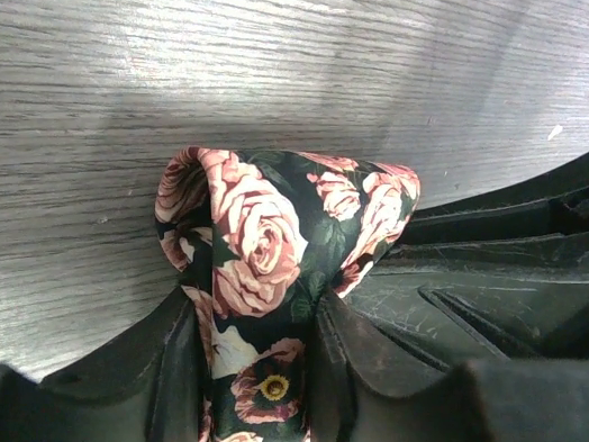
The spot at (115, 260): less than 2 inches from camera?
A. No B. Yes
A
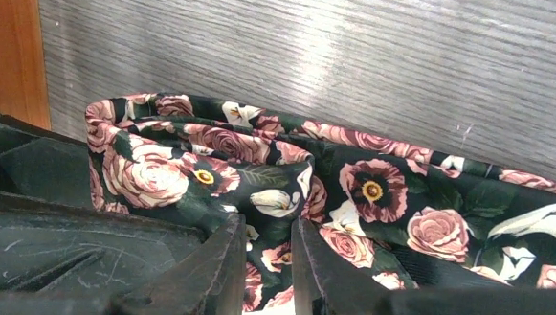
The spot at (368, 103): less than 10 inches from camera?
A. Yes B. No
A
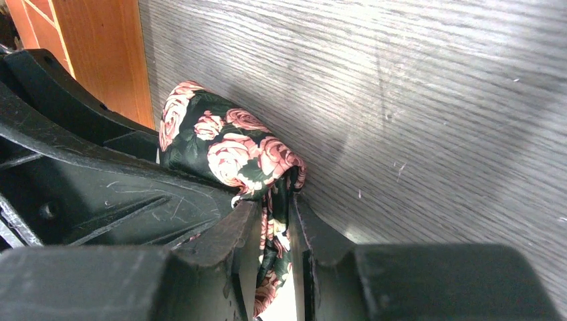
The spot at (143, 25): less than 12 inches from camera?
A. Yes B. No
A
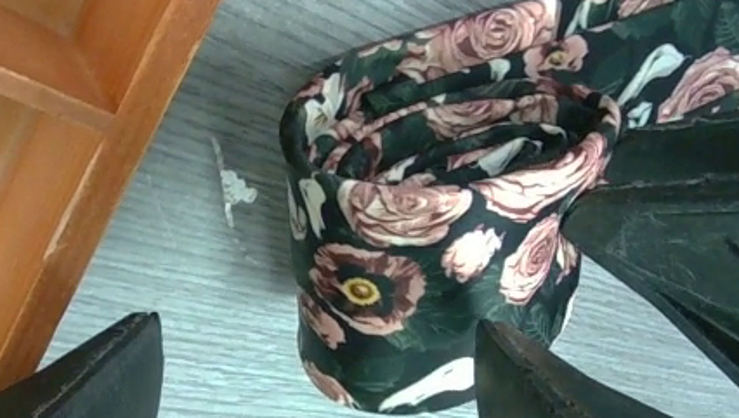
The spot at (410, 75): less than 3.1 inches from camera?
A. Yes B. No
B
